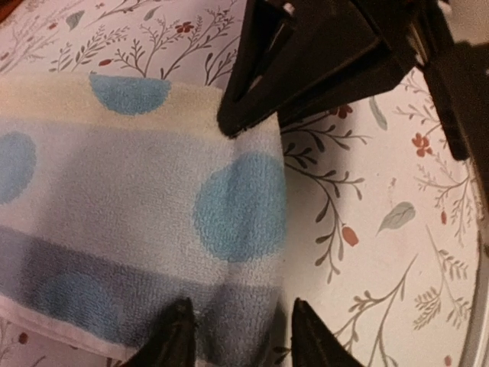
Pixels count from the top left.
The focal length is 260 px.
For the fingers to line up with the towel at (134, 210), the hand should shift 0.05 meters left.
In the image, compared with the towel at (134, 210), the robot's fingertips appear lower.
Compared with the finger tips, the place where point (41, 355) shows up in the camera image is lower.
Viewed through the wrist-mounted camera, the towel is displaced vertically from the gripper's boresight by 0.03 meters up.
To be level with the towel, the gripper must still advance 0.03 meters.
